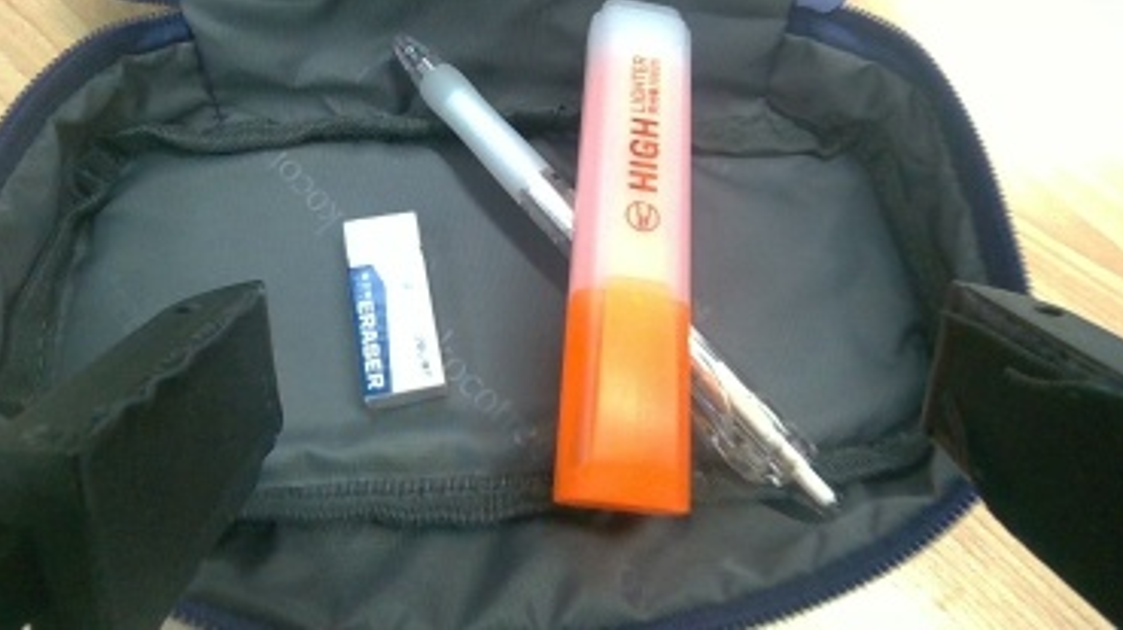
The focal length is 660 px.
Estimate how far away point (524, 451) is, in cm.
14.1
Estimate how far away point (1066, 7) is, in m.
0.227
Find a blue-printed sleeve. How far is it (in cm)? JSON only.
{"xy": [394, 308], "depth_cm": 14.6}
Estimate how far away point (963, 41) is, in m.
0.217
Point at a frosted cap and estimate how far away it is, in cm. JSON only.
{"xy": [631, 266], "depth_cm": 13.2}
